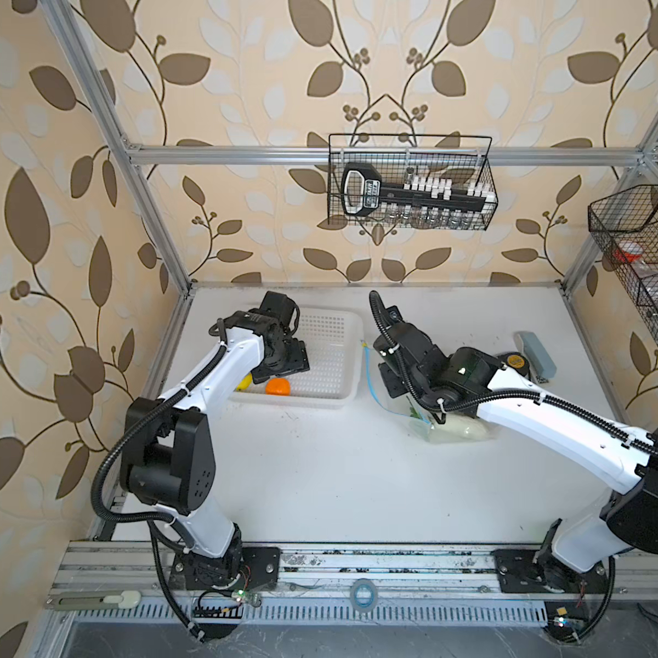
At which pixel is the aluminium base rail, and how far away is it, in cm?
(429, 584), 74.5 cm
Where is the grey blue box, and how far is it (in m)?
(541, 359), 0.989 m
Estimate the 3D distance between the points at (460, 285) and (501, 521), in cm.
67.6
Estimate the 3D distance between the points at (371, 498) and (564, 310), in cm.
78.5
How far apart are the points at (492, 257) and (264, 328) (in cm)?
81.9
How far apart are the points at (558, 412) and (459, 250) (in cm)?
77.7
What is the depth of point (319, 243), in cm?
114.6
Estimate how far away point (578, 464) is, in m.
0.472
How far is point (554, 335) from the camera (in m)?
1.103
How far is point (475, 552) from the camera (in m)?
0.787
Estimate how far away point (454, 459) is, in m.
0.890
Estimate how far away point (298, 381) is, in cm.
101.4
